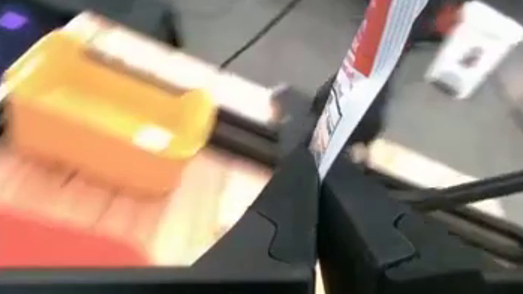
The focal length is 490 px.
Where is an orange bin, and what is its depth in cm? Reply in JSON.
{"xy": [126, 108], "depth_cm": 60.0}
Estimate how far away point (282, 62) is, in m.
2.870
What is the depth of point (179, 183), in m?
0.548
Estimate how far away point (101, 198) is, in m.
0.491
